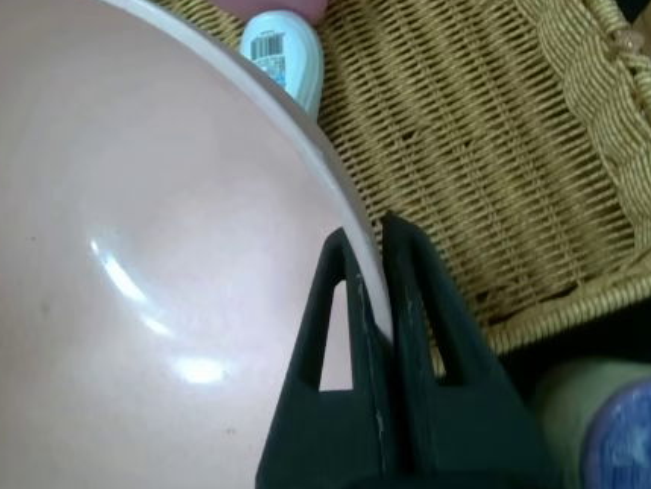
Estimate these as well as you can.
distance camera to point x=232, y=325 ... 7 inches.
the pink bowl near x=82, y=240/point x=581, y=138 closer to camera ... The pink bowl near x=82, y=240.
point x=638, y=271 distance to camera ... 8 inches.
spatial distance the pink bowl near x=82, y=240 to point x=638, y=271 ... 9 inches.
